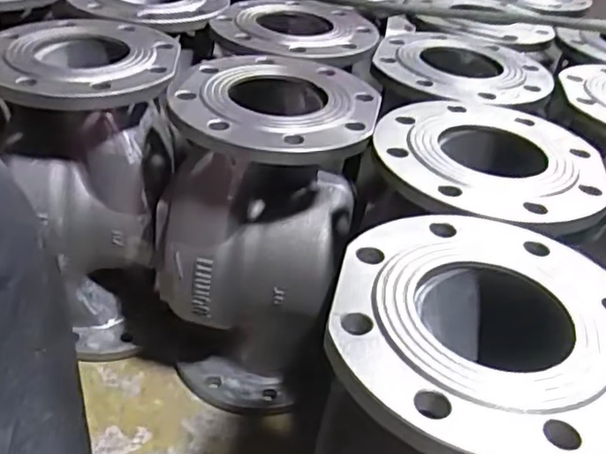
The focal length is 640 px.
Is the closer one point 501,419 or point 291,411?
point 501,419

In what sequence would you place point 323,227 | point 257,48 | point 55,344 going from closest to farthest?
point 55,344 → point 323,227 → point 257,48

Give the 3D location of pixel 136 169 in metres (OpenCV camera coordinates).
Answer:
(-0.181, -0.063, 0.697)

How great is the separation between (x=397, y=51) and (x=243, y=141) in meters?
0.288

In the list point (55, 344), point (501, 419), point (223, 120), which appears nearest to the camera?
point (501, 419)

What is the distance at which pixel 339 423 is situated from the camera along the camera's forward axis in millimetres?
460

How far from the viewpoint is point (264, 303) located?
2.192ft

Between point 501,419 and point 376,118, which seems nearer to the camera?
point 501,419

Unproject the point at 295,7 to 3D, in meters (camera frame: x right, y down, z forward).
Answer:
(-0.010, -0.296, 0.863)

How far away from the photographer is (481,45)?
0.805 meters

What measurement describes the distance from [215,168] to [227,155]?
0.033 meters

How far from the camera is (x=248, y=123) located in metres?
0.591

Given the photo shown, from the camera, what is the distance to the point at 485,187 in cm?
51.9

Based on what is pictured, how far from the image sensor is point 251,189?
0.635 m

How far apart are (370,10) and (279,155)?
1.354 ft

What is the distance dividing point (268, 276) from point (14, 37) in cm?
38.7

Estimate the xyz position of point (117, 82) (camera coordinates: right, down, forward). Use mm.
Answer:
(-181, -141, 627)

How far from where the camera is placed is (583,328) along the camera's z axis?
0.399 m

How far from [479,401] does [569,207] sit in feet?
0.764

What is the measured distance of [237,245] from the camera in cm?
64.0

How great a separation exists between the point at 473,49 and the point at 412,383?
22.04 inches

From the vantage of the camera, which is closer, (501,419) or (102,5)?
(501,419)

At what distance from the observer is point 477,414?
1.117 ft
